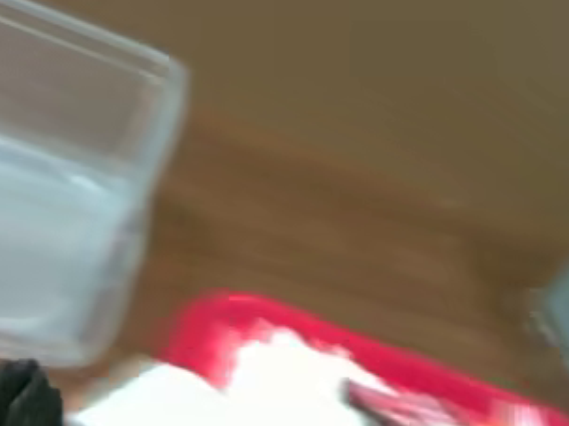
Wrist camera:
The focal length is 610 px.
Checking: how far is the point at (252, 398) from my camera right now? -> 32.9 centimeters
Checking: how far is the point at (132, 398) from my camera right now? -> 29.4 centimeters
Checking: how far is the point at (226, 419) from my camera right now? -> 31.0 centimeters
Checking: how far is the point at (175, 66) from my camera right now? -> 39.2 centimeters
Checking: how far is the point at (49, 258) from my camera right now? -> 35.9 centimeters
Checking: how far is the point at (415, 404) from my camera right now? -> 37.1 centimeters
Say how far the point at (252, 398) is from the point at (175, 66). -> 20.8 centimeters
what depth is the point at (342, 47) at -> 58.7 centimeters
